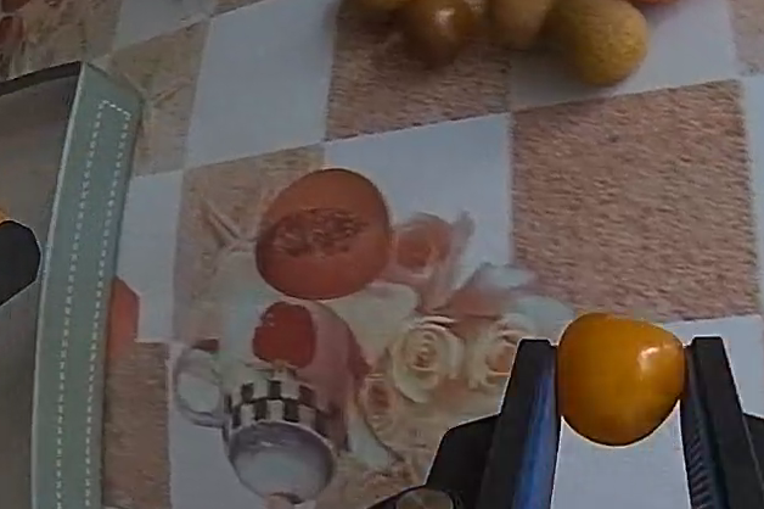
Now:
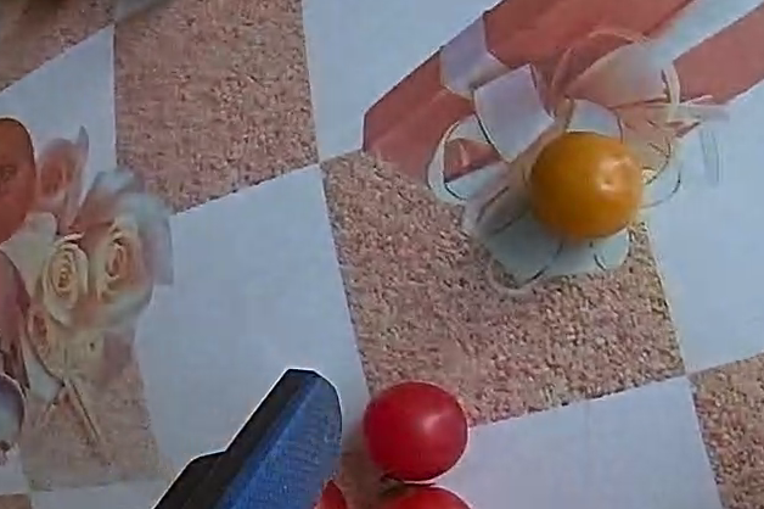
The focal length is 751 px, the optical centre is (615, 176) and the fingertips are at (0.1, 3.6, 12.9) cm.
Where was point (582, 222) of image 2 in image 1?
out of view
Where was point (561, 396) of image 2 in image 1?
out of view
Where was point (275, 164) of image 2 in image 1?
[714, 306]
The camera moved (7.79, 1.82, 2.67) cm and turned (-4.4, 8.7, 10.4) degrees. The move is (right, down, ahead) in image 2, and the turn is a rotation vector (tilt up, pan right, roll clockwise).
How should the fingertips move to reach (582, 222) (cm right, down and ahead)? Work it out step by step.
Match in image 1: out of view, so can't triangulate
Depth by eye ≈ 13.4 cm
Right of the camera = (x − centre x) × depth ÷ focal length = (582 − 615) × 13.4 ÷ 751 = -0.6 cm
Down from the camera = (y − centre y) × depth ÷ focal length = (222 − 176) × 13.4 ÷ 751 = 0.8 cm
From the fingertips = (right, down, depth) − fingertips = (-0.6, 0.8, 13.4) − (0.1, 3.6, 12.9) = (-0.7, -2.8, 0.5) cm
If I closed now, would that point be between the fingertips? no
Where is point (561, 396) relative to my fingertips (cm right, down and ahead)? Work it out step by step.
Match in image 1: out of view, so can't triangulate
Depth by eye ≈ 14.2 cm
Right of the camera = (x − centre x) × depth ÷ focal length = (561 − 615) × 14.2 ÷ 751 = -1.0 cm
Down from the camera = (y − centre y) × depth ÷ focal length = (396 − 176) × 14.2 ÷ 751 = 4.2 cm
From the fingertips = (right, down, depth) − fingertips = (-1.0, 4.2, 14.2) − (0.1, 3.6, 12.9) = (-1.1, 0.6, 1.3) cm
If I closed now, would that point be between the fingertips? maybe
